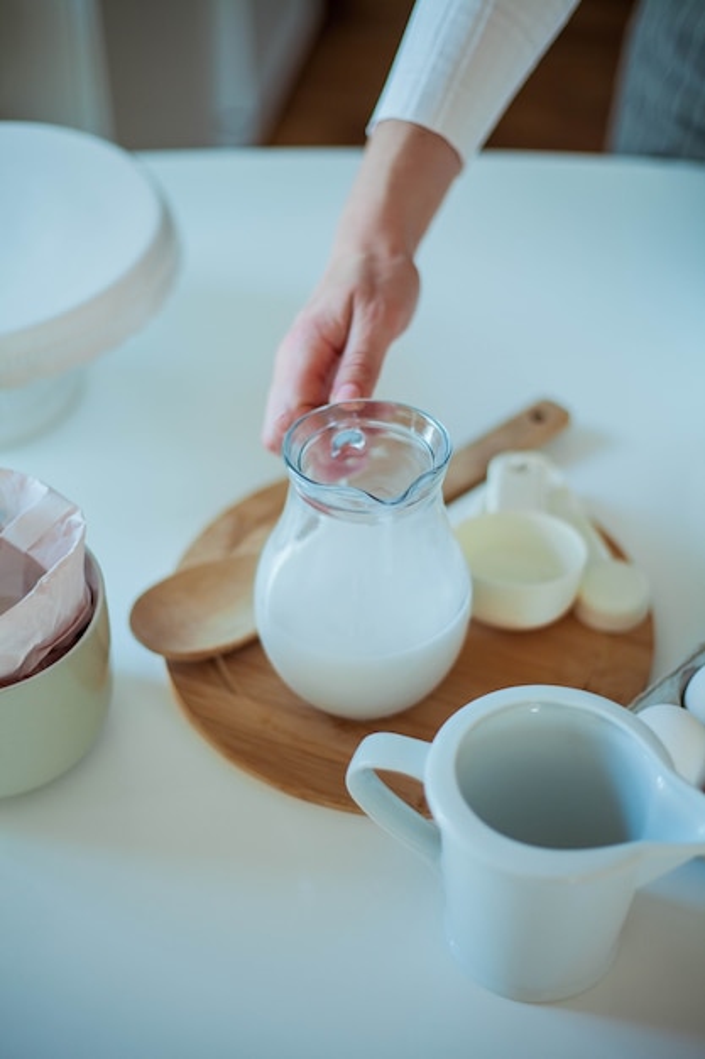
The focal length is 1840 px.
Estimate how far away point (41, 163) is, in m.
1.279
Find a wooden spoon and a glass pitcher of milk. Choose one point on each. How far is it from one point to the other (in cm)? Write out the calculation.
Wooden spoon: at (229, 581), depth ≈ 106.5 cm
Glass pitcher of milk: at (364, 560), depth ≈ 94.2 cm
Gap across the image ≈ 7.9 cm
Depth gap = 106.5 - 94.2 = 12.3 cm
Straight-line distance = √(gap across the image² + depth gap²) = √(7.9² + 12.3²) = 14.6 cm
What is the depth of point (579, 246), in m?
1.383
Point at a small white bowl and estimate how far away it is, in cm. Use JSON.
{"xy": [521, 567], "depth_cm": 106.7}
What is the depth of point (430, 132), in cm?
116.8
